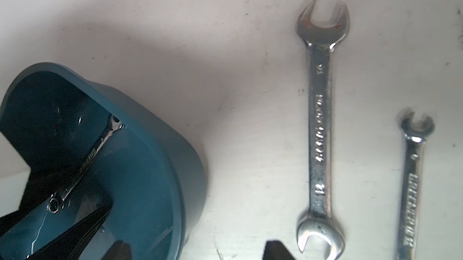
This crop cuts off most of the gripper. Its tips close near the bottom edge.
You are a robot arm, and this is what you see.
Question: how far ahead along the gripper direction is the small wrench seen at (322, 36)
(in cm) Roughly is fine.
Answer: 10 centimetres.

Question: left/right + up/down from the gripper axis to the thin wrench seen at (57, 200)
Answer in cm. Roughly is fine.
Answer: 13 centimetres left, 9 centimetres down.

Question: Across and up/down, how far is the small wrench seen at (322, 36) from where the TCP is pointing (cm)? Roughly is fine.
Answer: 8 centimetres right, 5 centimetres up.

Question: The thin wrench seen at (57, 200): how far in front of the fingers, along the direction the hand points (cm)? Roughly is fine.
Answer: 11 centimetres.

